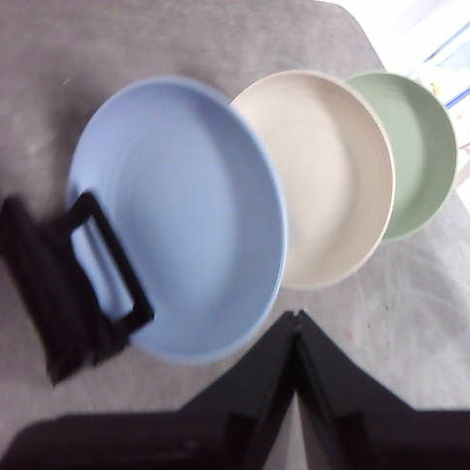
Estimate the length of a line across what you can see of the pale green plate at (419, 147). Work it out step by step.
Real size ≈ 16.5 cm
Edge pixels: (392, 74), (427, 219)
Size in the image = sqrt((427 - 392)^2 + (219 - 74)^2) = 149 px
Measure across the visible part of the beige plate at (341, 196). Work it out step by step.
Real size ≈ 18.8 cm
Edge pixels: (296, 70), (352, 272)
Size in the image = sqrt((352 - 296)^2 + (272 - 70)^2) = 210 px
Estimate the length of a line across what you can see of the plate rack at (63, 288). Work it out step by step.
Real size ≈ 8.3 cm
Edge pixels: (20, 296), (123, 249)
Size in the image = sqrt((123 - 20)^2 + (296 - 249)^2) = 113 px
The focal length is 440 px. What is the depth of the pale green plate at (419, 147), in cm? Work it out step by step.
Depth = focal length * real size / size in the image = 440 * 16.5 / 149 = 48.7 cm
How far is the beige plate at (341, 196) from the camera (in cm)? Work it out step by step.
Depth = focal length * real size / size in the image = 440 * 18.8 / 210 = 39.4 cm
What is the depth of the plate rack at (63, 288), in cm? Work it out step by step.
Depth = focal length * real size / size in the image = 440 * 8.3 / 113 = 32.3 cm
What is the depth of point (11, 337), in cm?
33.2
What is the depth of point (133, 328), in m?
0.342
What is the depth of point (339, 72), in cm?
80.1
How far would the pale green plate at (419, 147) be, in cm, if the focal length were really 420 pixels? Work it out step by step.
Depth = focal length * real size / size in the image = 420 * 16.5 / 149 = 46.5 cm
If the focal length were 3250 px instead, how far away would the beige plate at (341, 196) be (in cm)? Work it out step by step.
Depth = focal length * real size / size in the image = 3250 * 18.8 / 210 = 291.0 cm
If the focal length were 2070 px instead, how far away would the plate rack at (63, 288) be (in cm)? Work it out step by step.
Depth = focal length * real size / size in the image = 2070 * 8.3 / 113 = 152.0 cm
